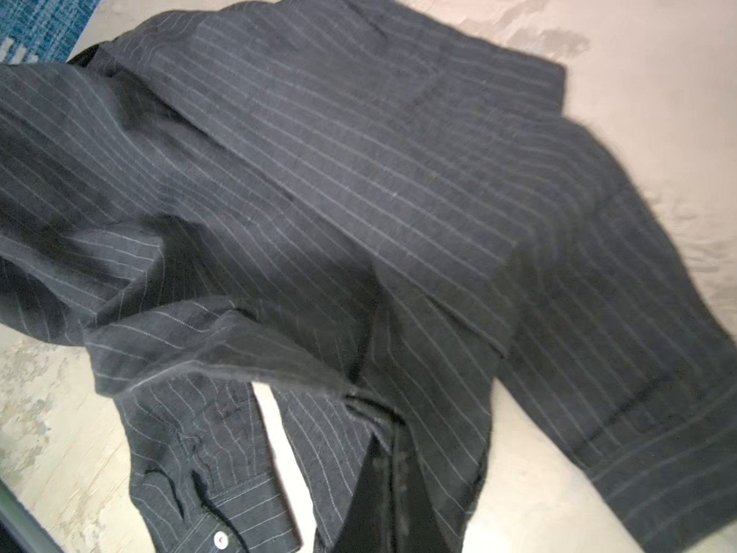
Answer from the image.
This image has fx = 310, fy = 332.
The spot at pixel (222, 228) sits 28.0 centimeters from the camera.
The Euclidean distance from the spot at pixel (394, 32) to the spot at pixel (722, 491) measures 37.4 centimeters.
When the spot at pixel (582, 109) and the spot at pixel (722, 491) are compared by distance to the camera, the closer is the spot at pixel (722, 491).
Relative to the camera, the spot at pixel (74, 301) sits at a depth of 26.8 centimeters.
